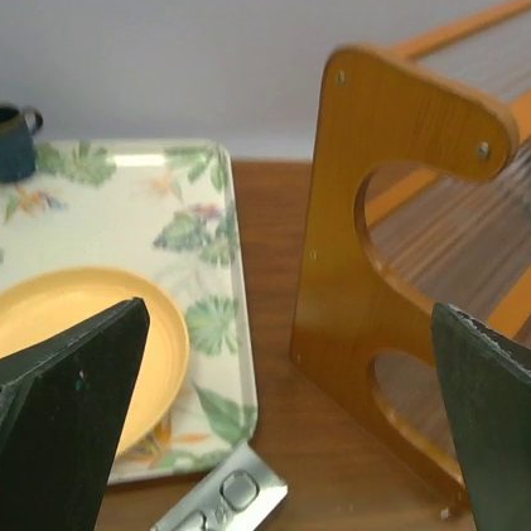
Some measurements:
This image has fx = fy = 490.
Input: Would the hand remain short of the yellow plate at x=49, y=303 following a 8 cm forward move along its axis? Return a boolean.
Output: True
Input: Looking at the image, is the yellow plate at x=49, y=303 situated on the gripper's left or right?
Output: left
